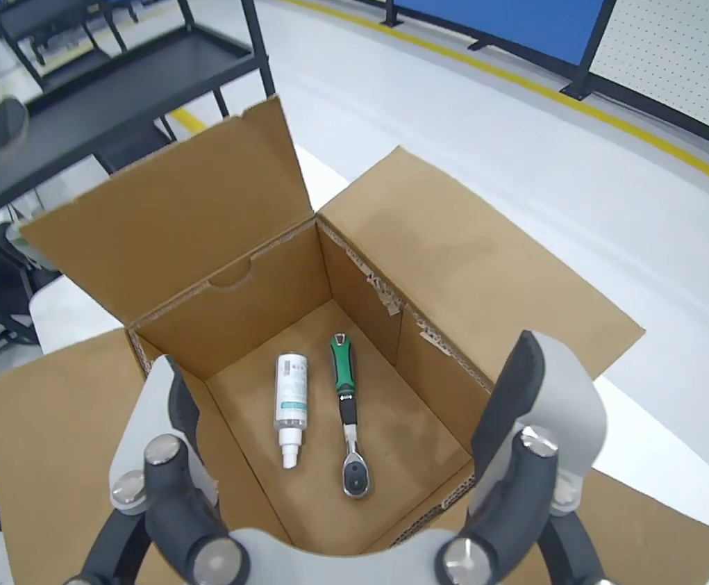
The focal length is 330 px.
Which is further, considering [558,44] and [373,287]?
[558,44]

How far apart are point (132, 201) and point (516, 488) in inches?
13.08

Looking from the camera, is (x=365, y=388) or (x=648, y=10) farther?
(x=648, y=10)

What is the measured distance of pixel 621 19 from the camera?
1.55 meters

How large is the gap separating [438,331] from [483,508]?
226mm

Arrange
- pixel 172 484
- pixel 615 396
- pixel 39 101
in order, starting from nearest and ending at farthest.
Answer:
pixel 172 484 → pixel 615 396 → pixel 39 101

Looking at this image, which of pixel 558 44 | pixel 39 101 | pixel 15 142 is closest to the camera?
pixel 15 142

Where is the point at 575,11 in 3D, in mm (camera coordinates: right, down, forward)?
(1127, -1449, 1682)

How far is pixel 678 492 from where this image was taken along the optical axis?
1.060 ft

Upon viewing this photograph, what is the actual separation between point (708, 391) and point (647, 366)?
0.20m

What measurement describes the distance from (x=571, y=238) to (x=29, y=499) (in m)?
1.61

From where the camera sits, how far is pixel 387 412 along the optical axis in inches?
15.74

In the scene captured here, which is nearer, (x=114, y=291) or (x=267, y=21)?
(x=114, y=291)

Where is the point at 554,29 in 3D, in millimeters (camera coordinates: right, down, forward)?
(1083, -1434, 1806)

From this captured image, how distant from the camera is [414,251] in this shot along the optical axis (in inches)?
12.71

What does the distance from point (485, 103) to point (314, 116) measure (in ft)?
3.09

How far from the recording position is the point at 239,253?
36.0 centimetres

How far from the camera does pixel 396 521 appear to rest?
1.104 feet

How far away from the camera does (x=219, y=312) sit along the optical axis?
38.5cm

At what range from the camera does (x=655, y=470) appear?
13.30 inches

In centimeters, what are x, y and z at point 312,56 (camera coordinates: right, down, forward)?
(-29.0, -156.9, 232.4)

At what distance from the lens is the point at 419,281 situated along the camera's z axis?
306 millimetres

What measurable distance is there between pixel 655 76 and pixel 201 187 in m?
2.29
